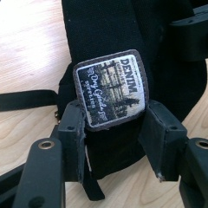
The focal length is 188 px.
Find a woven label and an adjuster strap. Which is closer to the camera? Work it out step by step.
Woven label: at (111, 88), depth: about 7.6 cm
Adjuster strap: at (25, 100), depth: about 19.1 cm
Compare the depths: 7.6 < 19.1
Closer: woven label
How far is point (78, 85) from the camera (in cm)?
7.7
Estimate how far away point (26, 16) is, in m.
0.301
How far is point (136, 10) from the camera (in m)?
0.087
